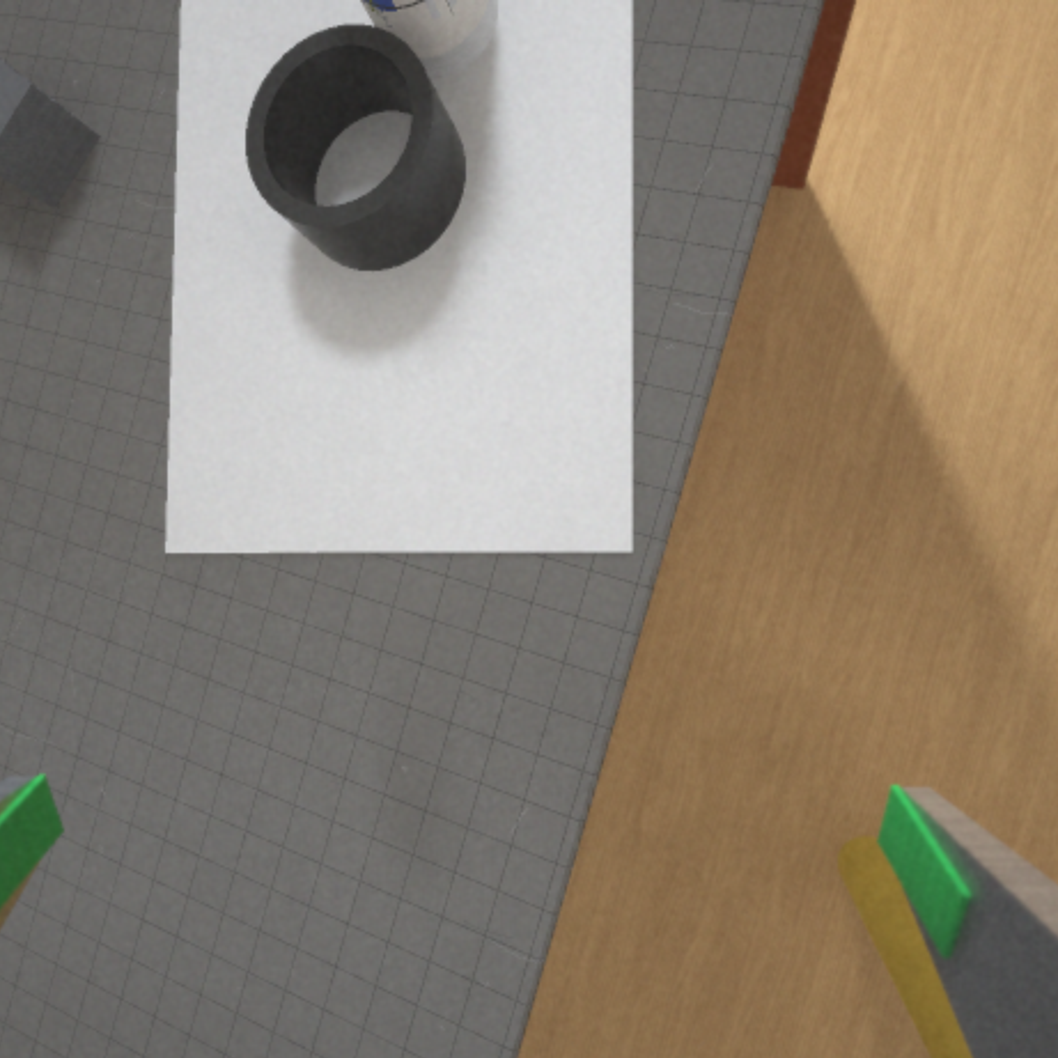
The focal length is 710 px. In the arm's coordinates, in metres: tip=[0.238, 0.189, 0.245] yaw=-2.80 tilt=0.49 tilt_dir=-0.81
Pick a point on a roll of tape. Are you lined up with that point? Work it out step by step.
Roll of tape: at (327, 106)
Where the gripper would land: (630, 644)
Offset right in the picture: about -0.152 m
Offset up in the picture: about 0.272 m
Picture right, in the arm's axes = (cos(yaw), sin(yaw)) = (cos(-2.80), sin(-2.80)) = (-0.942, -0.335)
Picture up, in the arm's axes = (-sin(yaw), cos(yaw)) = (0.335, -0.942)
Move = offset right * picture right + offset up * picture up = -0.152 * (-0.942, -0.335) + 0.272 * (0.335, -0.942) = (0.234, -0.205) m
Goal = tip + move = (0.238, 0.189) + (0.234, -0.205) = (0.472, -0.016) m
Length of the move = sqrt(0.234^2 + (-0.205)^2) = 0.311 m
Lined up (within 0.02 m)? 0.311 >= 0.02, so no
